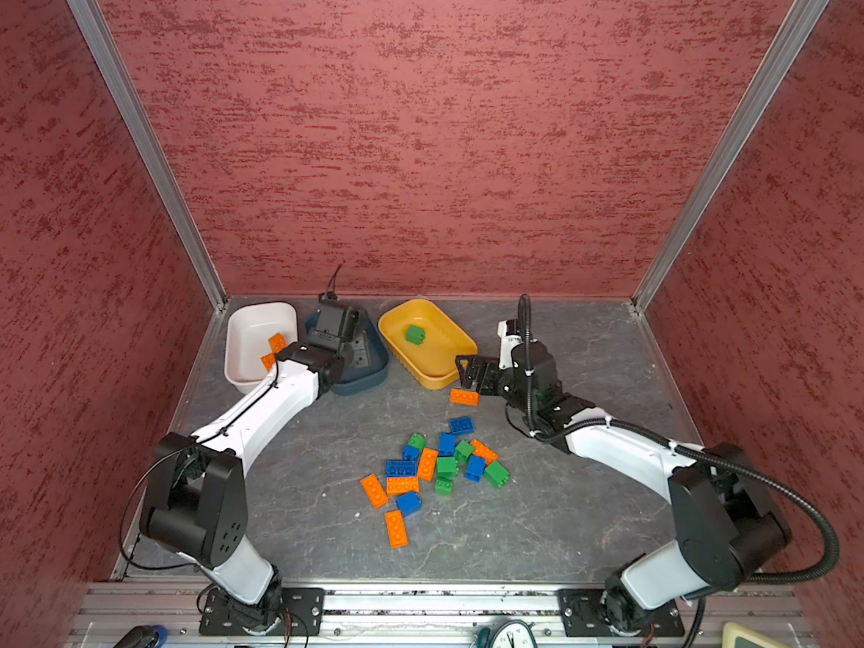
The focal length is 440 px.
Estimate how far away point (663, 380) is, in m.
1.108
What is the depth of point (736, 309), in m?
0.918
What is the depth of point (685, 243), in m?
1.084
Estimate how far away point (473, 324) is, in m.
1.188
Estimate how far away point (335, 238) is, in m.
1.117
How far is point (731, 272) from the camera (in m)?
0.928
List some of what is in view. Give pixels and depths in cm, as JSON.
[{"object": "blue lego", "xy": [458, 425], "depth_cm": 97.5}, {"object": "green lego", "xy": [496, 472], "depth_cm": 89.9}, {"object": "orange lego middle flat", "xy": [395, 485], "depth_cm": 88.7}, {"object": "orange lego upright", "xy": [428, 455], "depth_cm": 94.2}, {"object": "blue lego long", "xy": [393, 468], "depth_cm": 91.8}, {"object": "blue lego", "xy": [446, 443], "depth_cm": 94.8}]
